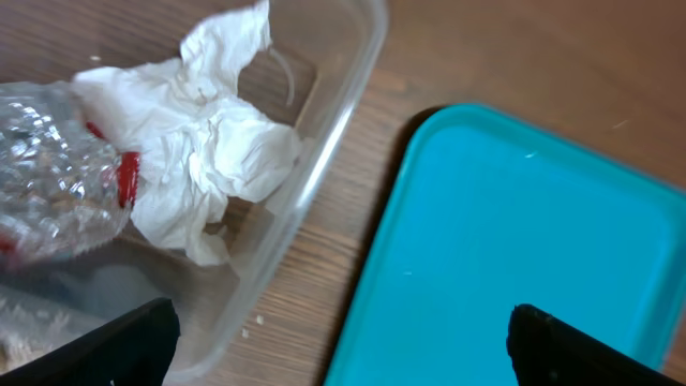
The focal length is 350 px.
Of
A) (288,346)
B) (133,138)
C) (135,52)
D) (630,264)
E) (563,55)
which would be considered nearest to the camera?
(133,138)

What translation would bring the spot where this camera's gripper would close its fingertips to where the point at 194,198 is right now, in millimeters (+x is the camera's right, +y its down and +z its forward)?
(-90, -31, 115)

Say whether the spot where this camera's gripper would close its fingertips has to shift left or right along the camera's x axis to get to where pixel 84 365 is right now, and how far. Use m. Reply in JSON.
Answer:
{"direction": "left", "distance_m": 0.046}

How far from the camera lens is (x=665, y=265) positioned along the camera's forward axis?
32.6 centimetres

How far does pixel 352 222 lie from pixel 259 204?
68 mm

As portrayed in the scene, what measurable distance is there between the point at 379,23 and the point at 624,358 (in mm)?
245

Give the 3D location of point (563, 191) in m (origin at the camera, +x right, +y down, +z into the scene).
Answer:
(0.189, -0.002, 0.298)

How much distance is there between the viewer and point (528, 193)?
0.954ft

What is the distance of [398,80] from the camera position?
0.852 ft

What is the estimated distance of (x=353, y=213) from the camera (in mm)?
260

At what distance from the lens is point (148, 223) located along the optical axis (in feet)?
0.65

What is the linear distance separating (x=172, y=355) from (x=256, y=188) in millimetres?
147

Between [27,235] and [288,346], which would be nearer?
[27,235]

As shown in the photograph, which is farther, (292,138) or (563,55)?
(563,55)

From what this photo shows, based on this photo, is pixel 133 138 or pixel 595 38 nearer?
pixel 133 138

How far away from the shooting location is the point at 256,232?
0.804 feet

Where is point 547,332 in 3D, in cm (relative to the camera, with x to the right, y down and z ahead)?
(4.6, 3.2, 7.9)

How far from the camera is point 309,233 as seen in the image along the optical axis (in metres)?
0.25

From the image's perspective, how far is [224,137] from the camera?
0.21m

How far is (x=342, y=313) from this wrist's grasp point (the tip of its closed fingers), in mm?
180

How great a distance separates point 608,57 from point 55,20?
41.5 cm

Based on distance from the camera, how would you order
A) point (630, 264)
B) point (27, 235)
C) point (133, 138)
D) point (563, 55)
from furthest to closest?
point (630, 264), point (563, 55), point (133, 138), point (27, 235)

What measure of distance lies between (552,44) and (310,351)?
1.032ft

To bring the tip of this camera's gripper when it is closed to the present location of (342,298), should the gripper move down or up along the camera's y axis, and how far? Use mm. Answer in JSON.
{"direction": "down", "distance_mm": 45}

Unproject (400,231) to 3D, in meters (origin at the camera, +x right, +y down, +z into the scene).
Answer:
(0.043, 0.028, 0.267)

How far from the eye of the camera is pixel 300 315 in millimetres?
258

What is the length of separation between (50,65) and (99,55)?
0.090ft
